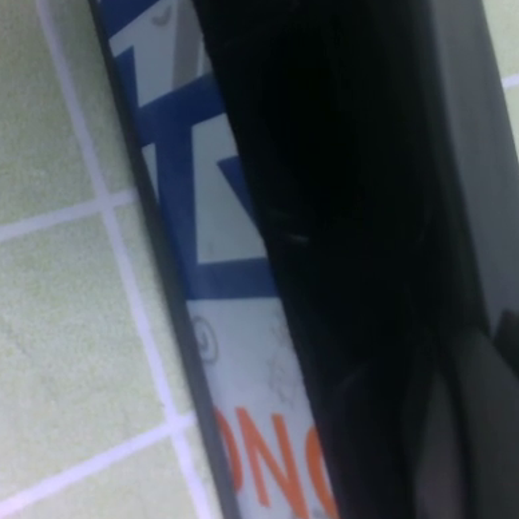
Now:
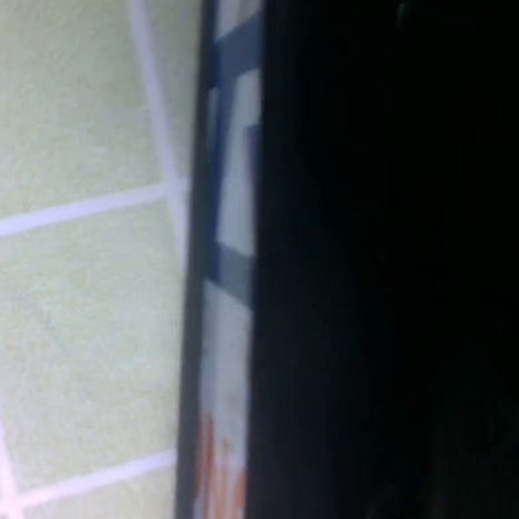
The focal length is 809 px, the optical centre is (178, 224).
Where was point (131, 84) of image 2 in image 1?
[61, 117]
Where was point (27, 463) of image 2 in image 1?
[2, 471]
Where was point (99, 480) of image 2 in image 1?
[70, 478]
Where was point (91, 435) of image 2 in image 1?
[58, 434]
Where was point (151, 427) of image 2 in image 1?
[111, 419]
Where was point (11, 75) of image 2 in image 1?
out of view
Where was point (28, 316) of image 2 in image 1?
out of view
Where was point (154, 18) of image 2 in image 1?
[72, 63]
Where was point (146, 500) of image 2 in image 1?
[114, 491]
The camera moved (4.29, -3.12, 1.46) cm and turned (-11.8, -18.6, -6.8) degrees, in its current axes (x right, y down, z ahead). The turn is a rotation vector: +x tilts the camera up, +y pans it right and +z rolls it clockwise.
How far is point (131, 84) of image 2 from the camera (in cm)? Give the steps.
Same point in image 1: (61, 117)
Lens distortion: small
Corrected for the turn = (61, 117) rotated by (11.8, 18.6, 6.8) degrees = (352, -61)
Disparity in x = 352 − 131 = 221 px
Pixels from centre = 352 − 178 = 174 px
Depth = (focal length × move right − pixels from centre × move ahead) / disparity = (809 × 4.29 − 174 × 1.46) / 221 = (3470.61 − 254.04) / 221 = 3216.57 / 221 = 14.6 cm
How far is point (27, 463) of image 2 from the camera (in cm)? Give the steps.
Same point in image 1: (2, 471)
Lens distortion: small
Corrected for the turn = (2, 471) rotated by (11.8, 18.6, 6.8) degrees = (253, 287)
Disparity in x = 253 − 27 = 226 px
Pixels from centre = 253 − 178 = 75 px
Depth = (focal length × move right − pixels from centre × move ahead) / disparity = (809 × 4.29 − 75 × 1.46) / 226 = (3470.61 − 109.5) / 226 = 3361.11 / 226 = 14.9 cm
